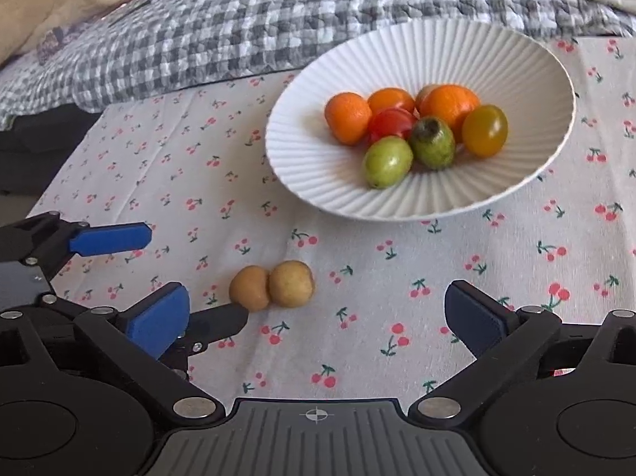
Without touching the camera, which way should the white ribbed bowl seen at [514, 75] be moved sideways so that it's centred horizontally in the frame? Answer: left
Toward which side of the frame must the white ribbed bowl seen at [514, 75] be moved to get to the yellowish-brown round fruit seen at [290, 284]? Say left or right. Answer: left
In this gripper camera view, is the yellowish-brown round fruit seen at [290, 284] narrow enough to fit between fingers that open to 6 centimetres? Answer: yep
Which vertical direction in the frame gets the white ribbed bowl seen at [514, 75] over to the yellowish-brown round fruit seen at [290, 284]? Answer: down
